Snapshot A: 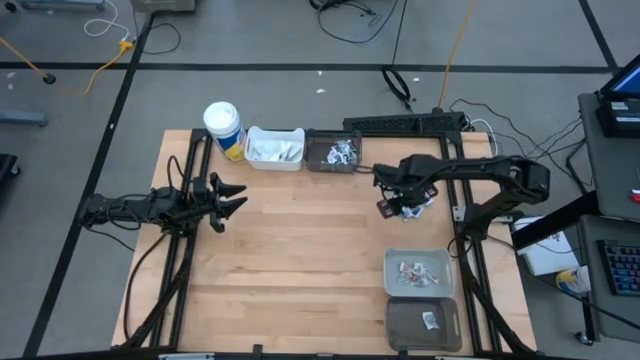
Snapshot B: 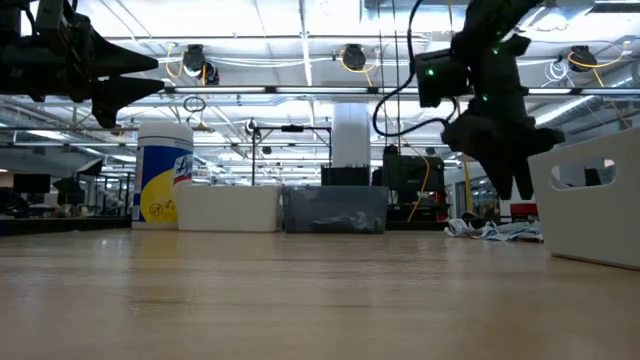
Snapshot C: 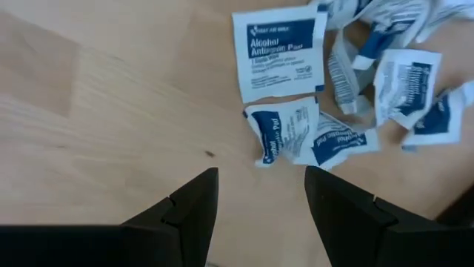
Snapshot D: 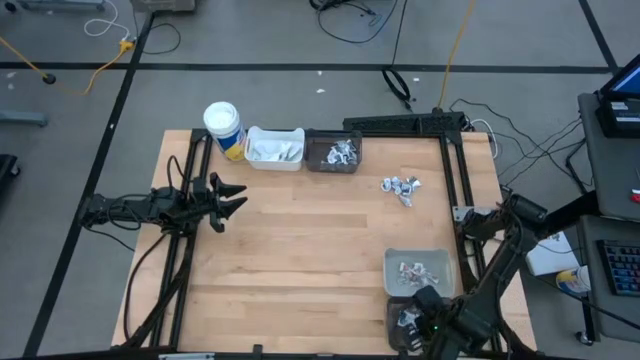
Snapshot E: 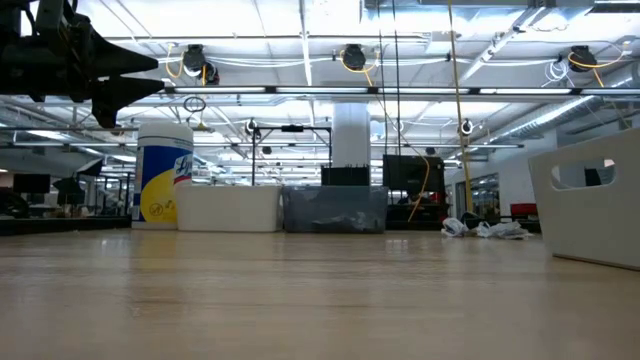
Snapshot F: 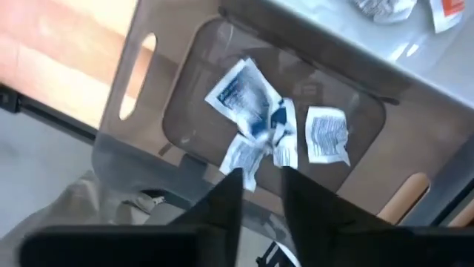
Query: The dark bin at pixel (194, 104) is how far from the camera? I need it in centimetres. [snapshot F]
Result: 21.2 centimetres
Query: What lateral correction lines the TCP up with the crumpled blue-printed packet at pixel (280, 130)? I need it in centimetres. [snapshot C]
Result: 1.4 centimetres right
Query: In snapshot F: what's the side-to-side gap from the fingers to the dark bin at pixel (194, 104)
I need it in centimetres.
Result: 5.0 centimetres left
